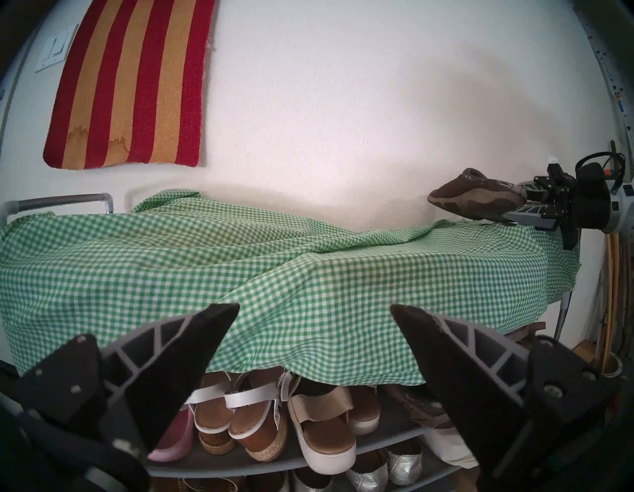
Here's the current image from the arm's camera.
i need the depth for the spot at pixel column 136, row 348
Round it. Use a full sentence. The z-distance from the camera to the spot at pixel column 136, row 348 is 0.07 metres.
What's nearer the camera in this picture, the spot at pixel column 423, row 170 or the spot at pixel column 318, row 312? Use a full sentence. In the comparison between the spot at pixel column 423, row 170 and the spot at pixel column 318, row 312, the closer to the camera is the spot at pixel column 318, row 312.
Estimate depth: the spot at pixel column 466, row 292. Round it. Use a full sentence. From the lens, the spot at pixel column 466, row 292 is about 0.23 metres away.
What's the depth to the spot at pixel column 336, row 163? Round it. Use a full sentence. Relative to the camera, the spot at pixel column 336, row 163 sits at a depth of 0.53 metres.
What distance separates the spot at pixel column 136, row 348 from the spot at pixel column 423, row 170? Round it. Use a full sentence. The distance from the spot at pixel column 136, row 348 to the spot at pixel column 423, row 170 is 0.65 metres.
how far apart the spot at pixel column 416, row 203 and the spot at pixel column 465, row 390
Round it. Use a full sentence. The segment joining the spot at pixel column 416, row 203 and the spot at pixel column 465, row 390 has a length of 0.59 metres.
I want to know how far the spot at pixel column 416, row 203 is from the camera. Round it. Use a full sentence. The spot at pixel column 416, row 203 lies at roughly 0.59 metres from the camera.
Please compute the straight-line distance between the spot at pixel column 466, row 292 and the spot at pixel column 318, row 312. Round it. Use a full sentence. Between the spot at pixel column 466, row 292 and the spot at pixel column 318, row 312, the distance is 0.15 metres.
